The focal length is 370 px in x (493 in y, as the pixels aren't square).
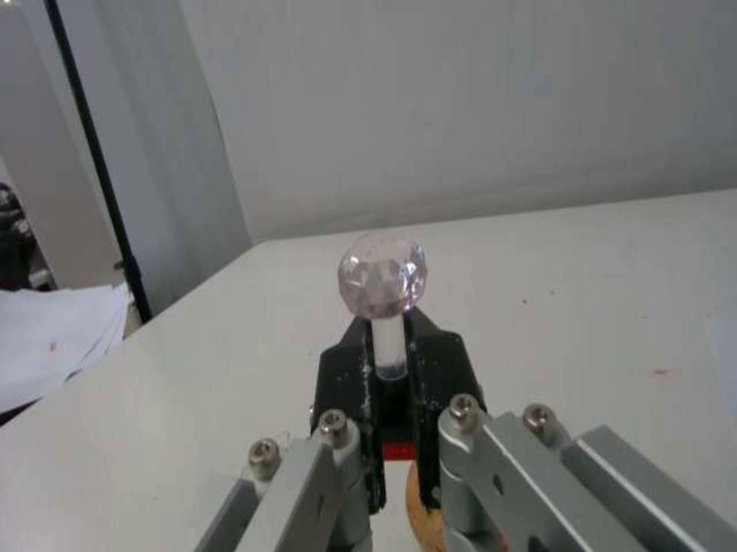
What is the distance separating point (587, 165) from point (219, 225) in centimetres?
59.3

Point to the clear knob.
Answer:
(381,275)

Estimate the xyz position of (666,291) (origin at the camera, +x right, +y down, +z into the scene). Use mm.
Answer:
(203, 7, 252)

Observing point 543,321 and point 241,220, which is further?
point 241,220

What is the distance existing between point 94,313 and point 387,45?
0.606 m

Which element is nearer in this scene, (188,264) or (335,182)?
(335,182)

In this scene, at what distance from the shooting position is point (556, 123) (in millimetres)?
373

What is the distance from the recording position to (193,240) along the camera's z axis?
750mm

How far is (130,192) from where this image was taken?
31.39 inches

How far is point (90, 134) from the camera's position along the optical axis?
2.121 feet

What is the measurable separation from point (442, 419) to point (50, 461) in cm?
33.9

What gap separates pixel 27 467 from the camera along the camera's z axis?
287 mm

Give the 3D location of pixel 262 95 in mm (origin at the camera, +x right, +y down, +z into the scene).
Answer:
(-154, -199, 537)

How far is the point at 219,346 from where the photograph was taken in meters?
0.364

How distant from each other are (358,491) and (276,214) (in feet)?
1.816

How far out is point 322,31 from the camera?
45.6 centimetres

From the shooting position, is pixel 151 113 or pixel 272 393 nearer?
pixel 272 393

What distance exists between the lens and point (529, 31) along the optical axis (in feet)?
1.170
